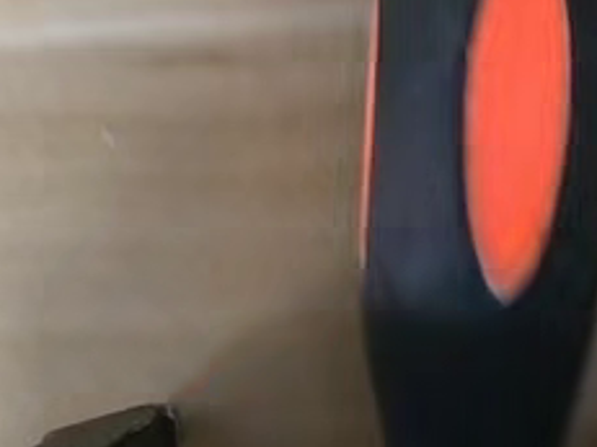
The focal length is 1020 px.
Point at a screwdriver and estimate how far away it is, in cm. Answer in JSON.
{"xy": [497, 34], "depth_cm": 9.0}
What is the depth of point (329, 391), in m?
0.110
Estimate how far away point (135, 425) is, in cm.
9.6
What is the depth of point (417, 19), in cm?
9.3
